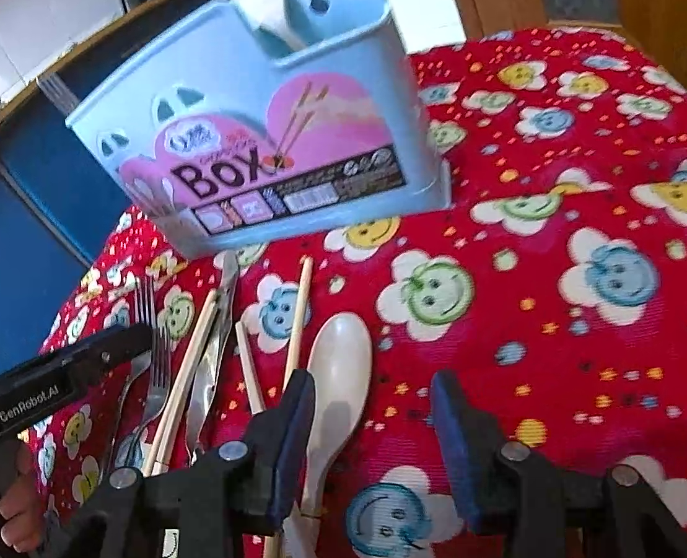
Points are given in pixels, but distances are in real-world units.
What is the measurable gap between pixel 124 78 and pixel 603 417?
0.777 feet

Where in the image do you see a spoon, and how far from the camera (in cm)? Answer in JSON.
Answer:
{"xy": [337, 374], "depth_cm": 14.2}

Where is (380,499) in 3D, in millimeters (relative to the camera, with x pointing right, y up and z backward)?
(11, -73, -110)

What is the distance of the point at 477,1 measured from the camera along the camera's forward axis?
37.50 inches

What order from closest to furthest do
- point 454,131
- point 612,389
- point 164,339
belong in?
point 612,389 → point 164,339 → point 454,131

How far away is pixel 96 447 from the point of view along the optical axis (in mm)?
180

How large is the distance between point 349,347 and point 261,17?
168 millimetres

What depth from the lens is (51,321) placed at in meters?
0.519

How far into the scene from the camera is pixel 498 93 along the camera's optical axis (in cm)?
24.5

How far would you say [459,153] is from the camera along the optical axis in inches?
8.72

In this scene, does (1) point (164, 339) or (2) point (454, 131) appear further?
(2) point (454, 131)

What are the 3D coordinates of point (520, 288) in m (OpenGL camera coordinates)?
(0.066, -0.004, -0.131)

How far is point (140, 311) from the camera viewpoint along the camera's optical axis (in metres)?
0.229

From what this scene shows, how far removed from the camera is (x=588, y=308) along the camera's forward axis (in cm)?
11.5

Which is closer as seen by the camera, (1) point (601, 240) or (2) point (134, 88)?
(1) point (601, 240)

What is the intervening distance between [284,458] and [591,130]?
0.234 metres

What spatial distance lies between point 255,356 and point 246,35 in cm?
14.0

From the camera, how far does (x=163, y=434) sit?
0.512 ft
